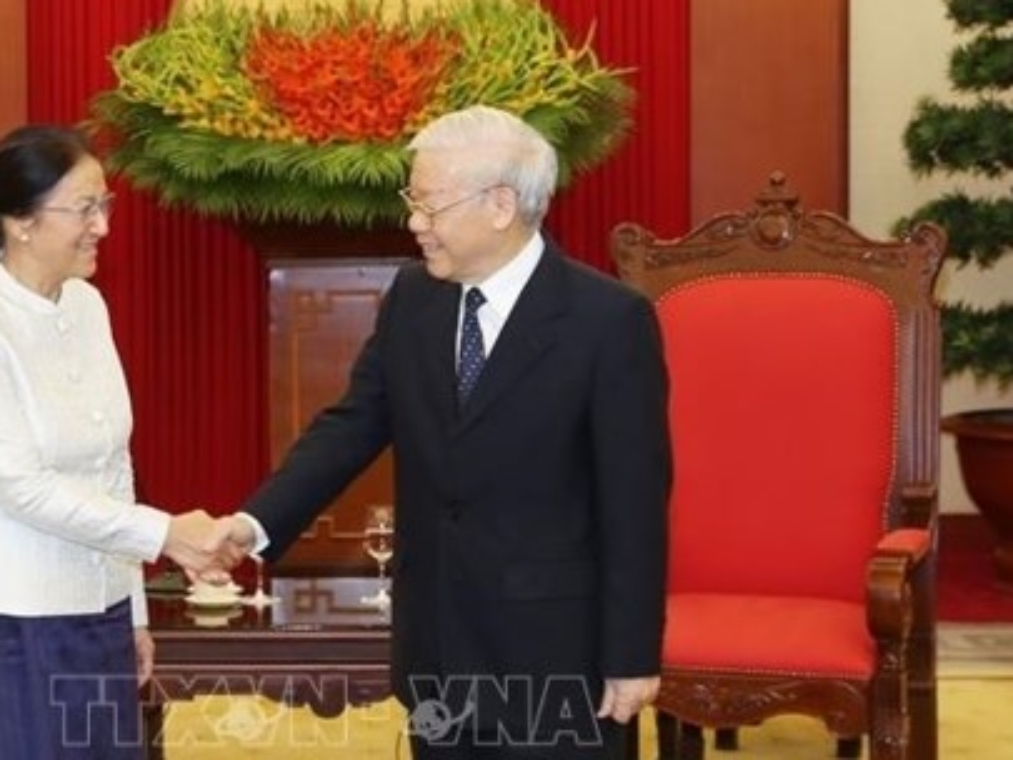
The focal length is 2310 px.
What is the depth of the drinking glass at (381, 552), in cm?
415.6
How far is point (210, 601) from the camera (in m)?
4.062
